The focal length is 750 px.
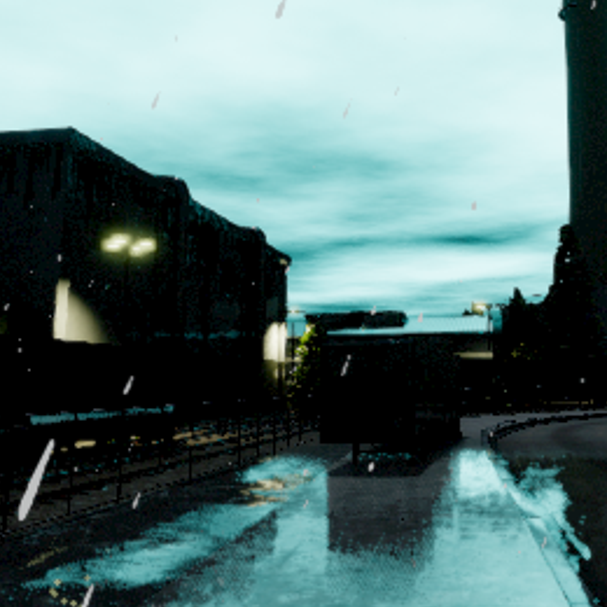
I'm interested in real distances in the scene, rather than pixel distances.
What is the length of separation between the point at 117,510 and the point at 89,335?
26.6 meters

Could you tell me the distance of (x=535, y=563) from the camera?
10481mm

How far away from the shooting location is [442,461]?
24493mm

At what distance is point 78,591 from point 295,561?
10.3 ft

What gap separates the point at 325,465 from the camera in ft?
93.3

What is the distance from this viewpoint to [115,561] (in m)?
13.3

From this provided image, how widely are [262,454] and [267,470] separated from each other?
320cm

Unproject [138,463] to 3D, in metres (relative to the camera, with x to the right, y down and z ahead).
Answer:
(-5.26, 5.30, 26.66)

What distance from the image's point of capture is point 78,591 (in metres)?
11.8

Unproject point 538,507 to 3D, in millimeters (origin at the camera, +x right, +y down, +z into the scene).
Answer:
(5182, 4440, 16148)

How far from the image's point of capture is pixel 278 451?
1249 inches

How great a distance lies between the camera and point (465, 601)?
8908mm

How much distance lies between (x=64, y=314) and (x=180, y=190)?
14336 millimetres

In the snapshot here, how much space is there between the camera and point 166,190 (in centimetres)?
5035

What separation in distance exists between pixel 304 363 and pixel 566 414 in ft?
93.7

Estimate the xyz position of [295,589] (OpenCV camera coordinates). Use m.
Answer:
(-0.01, 3.56, 9.83)

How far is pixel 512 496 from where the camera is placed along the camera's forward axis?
1645 centimetres
